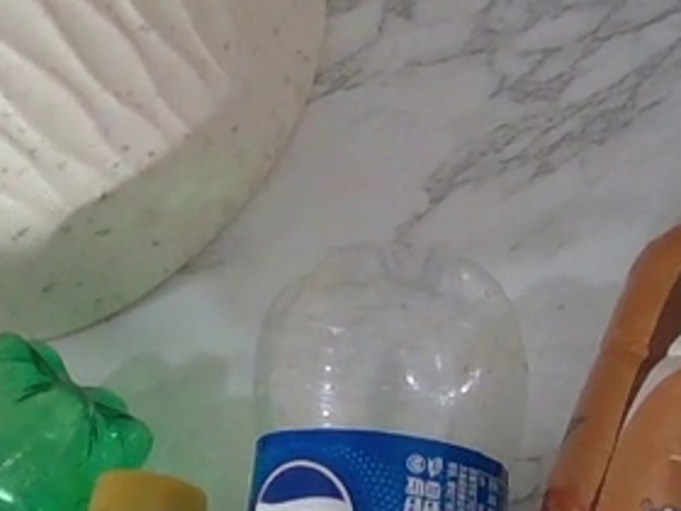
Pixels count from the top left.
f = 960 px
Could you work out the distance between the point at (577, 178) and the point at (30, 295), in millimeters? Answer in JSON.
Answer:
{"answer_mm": 166}
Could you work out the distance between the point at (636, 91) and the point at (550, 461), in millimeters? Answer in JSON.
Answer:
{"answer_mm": 107}
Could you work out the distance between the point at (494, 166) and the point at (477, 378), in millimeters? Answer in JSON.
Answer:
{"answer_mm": 95}
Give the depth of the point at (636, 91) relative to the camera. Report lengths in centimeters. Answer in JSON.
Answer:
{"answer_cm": 28.1}
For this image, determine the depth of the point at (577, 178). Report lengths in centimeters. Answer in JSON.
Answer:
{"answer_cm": 27.5}
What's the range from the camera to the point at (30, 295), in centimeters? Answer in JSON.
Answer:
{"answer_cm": 29.3}
